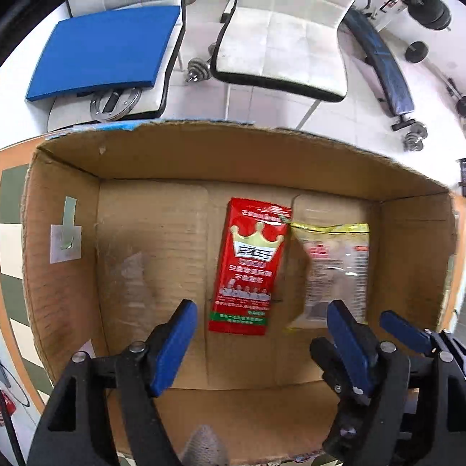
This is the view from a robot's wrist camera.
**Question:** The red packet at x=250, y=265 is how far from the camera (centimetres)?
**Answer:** Roughly 20 cm.

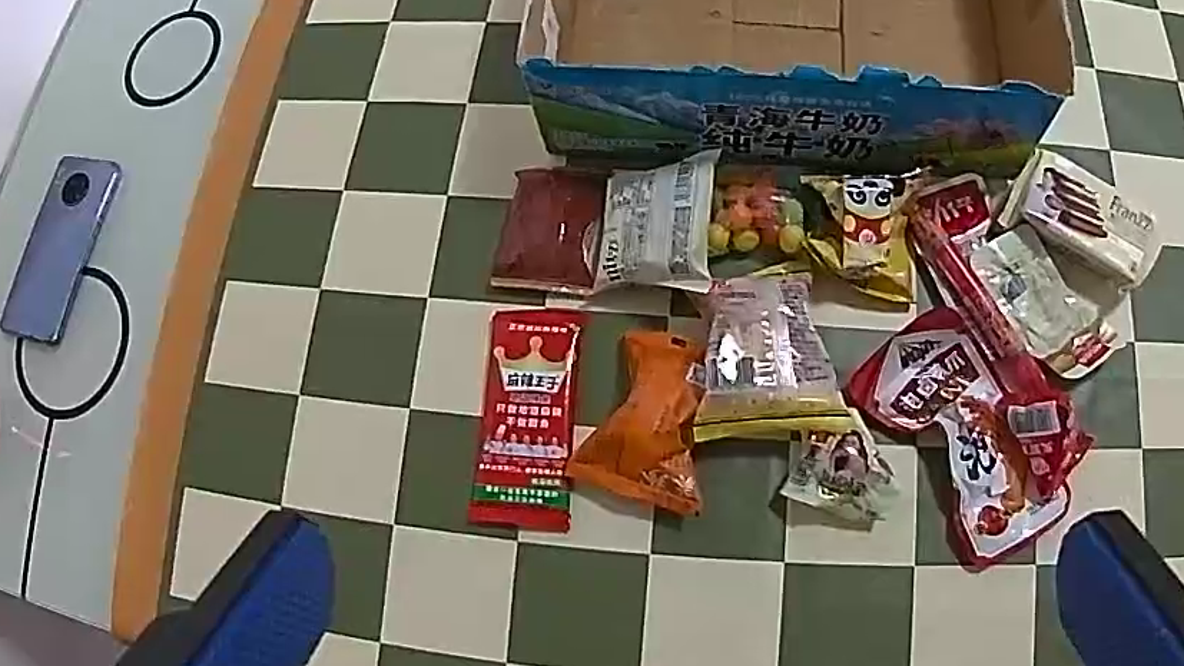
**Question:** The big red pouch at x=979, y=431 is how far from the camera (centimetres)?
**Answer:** Roughly 52 cm.

